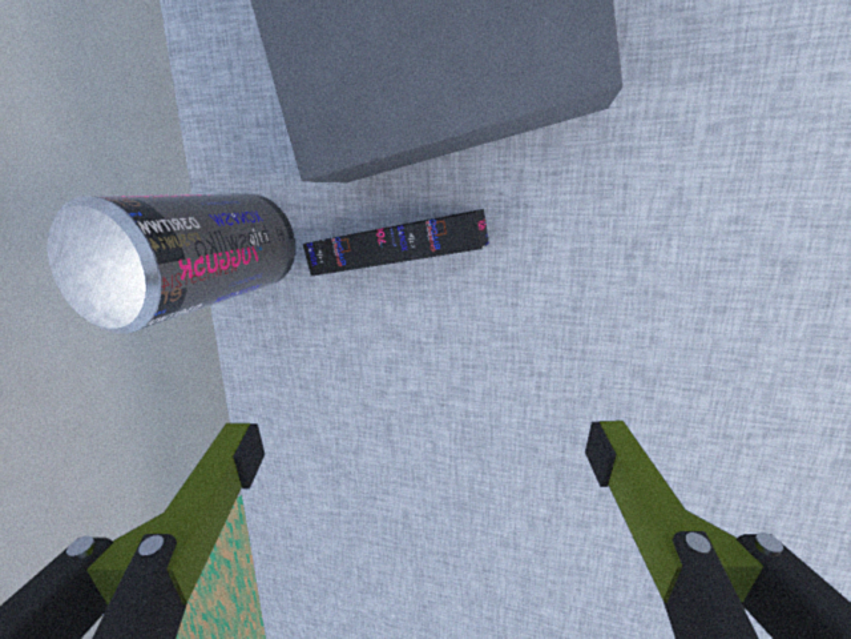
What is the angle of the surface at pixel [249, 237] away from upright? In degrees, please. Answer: 0 deg
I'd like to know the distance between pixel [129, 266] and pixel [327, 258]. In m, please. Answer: 0.106 m
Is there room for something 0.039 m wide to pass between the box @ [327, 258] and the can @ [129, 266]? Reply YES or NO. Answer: NO
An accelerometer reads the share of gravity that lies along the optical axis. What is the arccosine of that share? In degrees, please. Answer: 23 deg
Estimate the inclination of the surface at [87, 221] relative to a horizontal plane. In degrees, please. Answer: 0 deg
